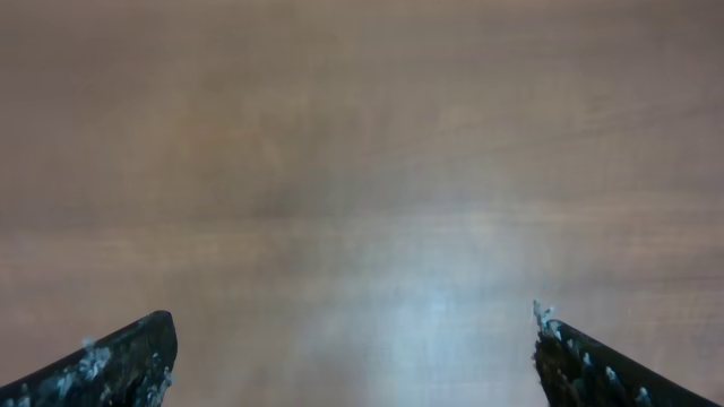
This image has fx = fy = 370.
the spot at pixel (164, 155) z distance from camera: 36.7 centimeters
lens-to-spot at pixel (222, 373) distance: 27.6 centimeters
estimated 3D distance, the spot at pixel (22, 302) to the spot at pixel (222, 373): 18.5 centimeters
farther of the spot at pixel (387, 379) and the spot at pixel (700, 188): The spot at pixel (700, 188)
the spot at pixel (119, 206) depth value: 34.2 centimeters
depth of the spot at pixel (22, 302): 30.3 centimeters
